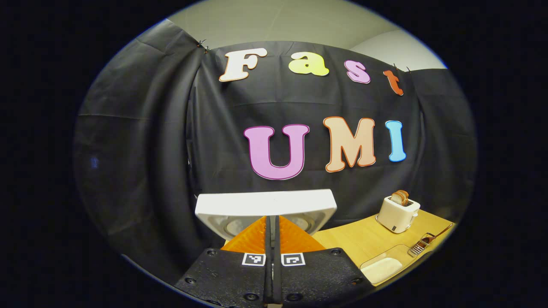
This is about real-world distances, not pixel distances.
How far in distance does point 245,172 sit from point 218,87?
50.9cm

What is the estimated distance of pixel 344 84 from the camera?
558 millimetres

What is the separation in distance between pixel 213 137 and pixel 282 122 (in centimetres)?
32.4

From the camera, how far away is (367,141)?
581 mm

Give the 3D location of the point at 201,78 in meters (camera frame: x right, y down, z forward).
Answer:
(-0.376, -0.465, 0.529)

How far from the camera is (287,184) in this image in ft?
2.051

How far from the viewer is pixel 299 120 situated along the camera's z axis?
586mm

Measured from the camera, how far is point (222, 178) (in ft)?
1.898

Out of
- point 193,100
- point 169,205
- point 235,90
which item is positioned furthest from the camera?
point 235,90

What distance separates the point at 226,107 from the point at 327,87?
20.56 inches

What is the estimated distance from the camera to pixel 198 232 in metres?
0.505

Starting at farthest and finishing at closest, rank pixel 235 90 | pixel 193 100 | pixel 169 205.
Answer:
pixel 235 90 → pixel 193 100 → pixel 169 205

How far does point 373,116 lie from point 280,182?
0.645 metres

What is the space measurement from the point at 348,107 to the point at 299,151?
14.51 inches

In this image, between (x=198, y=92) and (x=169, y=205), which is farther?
(x=198, y=92)

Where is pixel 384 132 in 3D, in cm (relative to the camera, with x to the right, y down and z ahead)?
(63.2, -15.6, 57.1)

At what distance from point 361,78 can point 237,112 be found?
73.6cm

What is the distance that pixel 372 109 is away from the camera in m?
0.562

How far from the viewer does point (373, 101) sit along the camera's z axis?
0.556 meters

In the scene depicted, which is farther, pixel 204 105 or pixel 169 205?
pixel 204 105

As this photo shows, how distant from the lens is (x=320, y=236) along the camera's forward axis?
500 millimetres

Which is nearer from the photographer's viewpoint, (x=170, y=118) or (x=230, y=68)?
(x=170, y=118)

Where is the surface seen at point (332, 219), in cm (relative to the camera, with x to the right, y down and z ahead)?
(34.2, 41.0, 65.2)
